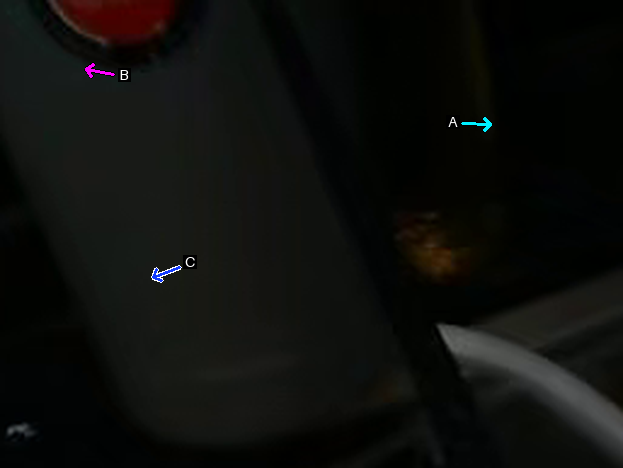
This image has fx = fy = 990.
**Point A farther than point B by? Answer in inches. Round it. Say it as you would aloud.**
Five inches.

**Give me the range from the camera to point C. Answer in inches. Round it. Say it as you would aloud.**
Twelve inches.

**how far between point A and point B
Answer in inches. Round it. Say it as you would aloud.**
Seven inches.

